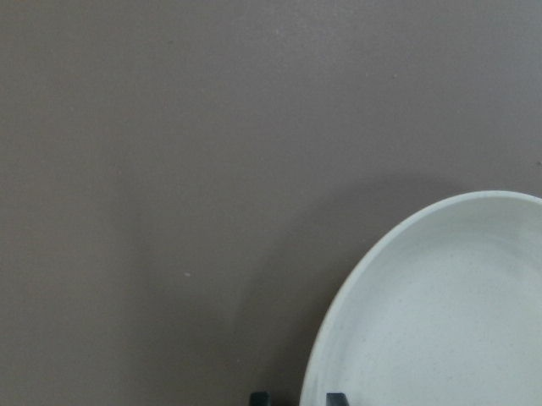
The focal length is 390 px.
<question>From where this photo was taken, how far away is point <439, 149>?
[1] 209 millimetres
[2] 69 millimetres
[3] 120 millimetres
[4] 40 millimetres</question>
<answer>1</answer>
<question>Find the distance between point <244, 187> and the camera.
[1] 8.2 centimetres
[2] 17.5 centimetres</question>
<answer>2</answer>
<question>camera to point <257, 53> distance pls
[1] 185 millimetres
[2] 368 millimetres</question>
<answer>1</answer>
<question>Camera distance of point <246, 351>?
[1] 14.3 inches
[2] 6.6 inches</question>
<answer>2</answer>
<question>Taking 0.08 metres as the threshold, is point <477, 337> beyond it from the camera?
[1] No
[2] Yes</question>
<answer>2</answer>
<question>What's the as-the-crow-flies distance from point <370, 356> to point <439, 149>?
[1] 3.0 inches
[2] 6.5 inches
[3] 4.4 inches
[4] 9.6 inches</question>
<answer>3</answer>
